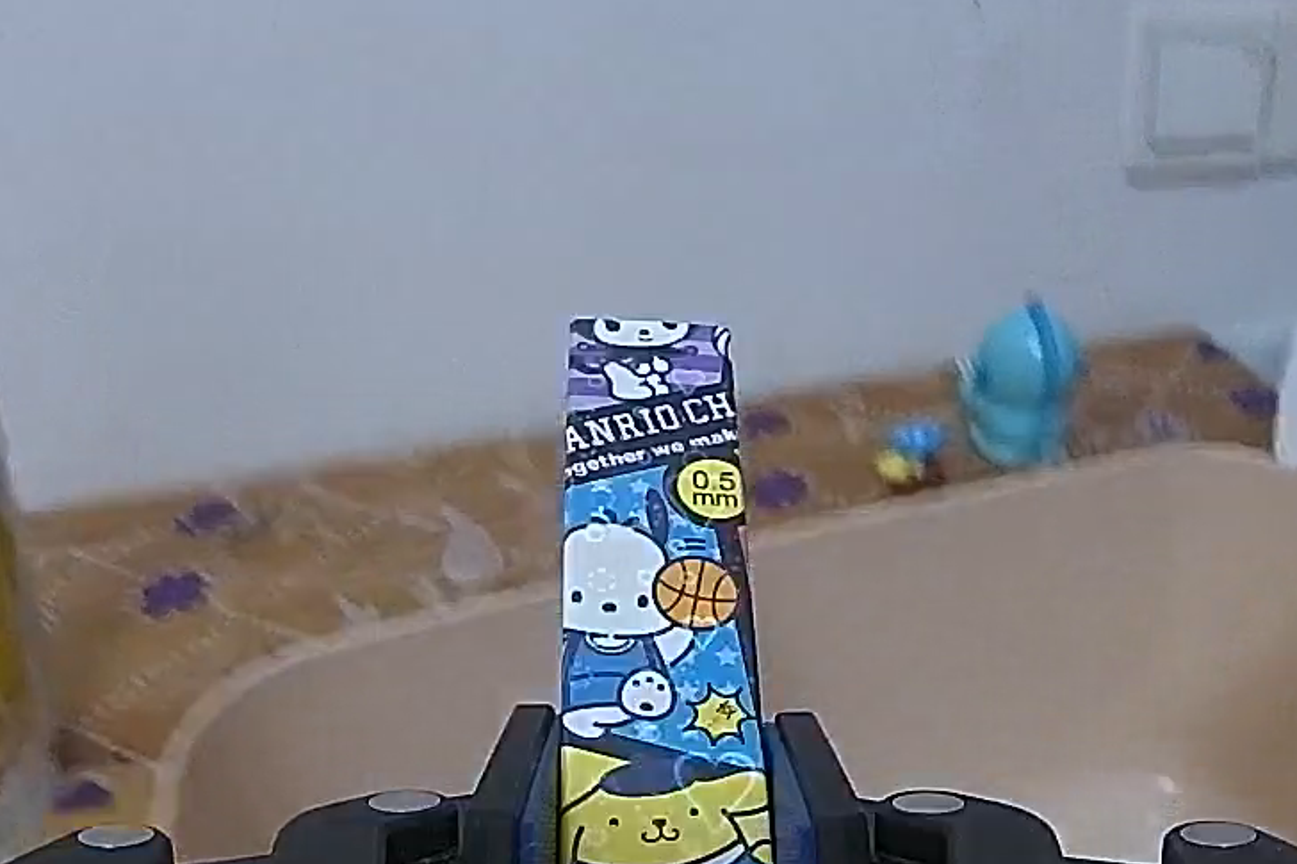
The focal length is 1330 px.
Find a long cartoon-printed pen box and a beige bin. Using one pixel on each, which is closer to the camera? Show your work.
Long cartoon-printed pen box: pixel (665, 774), depth ≈ 13.4 cm
Beige bin: pixel (1119, 645), depth ≈ 36.3 cm
Comparison: 13.4 < 36.3
Closer: long cartoon-printed pen box
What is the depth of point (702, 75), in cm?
54.9
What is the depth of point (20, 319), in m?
0.515
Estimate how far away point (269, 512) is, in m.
0.551
